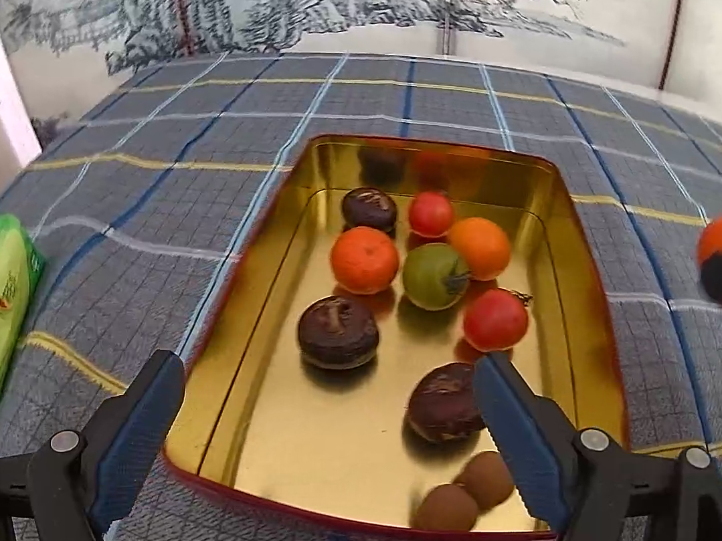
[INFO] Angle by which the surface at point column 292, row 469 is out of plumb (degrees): 90
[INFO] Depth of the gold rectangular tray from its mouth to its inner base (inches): 1.7
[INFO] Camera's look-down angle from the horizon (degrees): 46
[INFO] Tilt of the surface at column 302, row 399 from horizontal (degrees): 1
